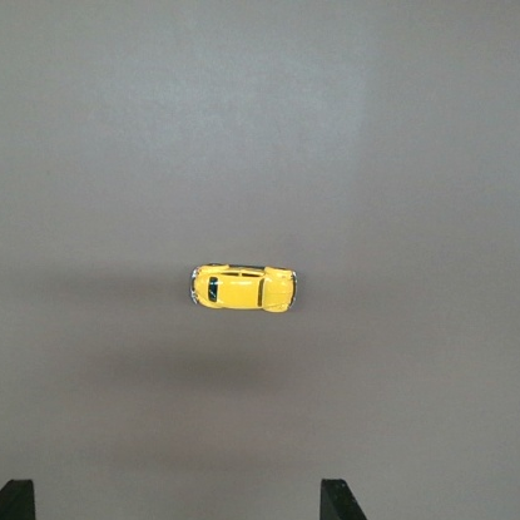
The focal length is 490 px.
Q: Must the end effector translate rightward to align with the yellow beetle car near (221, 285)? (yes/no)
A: Yes.
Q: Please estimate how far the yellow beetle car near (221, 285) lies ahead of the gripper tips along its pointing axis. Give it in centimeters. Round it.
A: Roughly 34 centimeters ahead of the tips.
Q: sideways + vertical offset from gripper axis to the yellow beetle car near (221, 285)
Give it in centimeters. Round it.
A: Go 2 centimeters to the right and 5 centimeters up.
